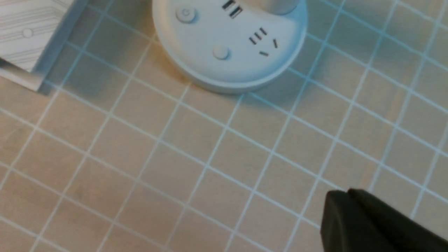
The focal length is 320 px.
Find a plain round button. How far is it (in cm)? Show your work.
Position in the image: (186, 11)
Endpoints: (176, 13), (195, 13)
Size in pixels = 195 - 176 = 19 px
Physical size: about 1.6 cm
Depth = focal length * physical size / size in pixels = 320 * 1.6 / 19 = 26.9 cm
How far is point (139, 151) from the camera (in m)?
0.277
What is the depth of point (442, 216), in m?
0.303
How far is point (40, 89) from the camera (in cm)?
27.3
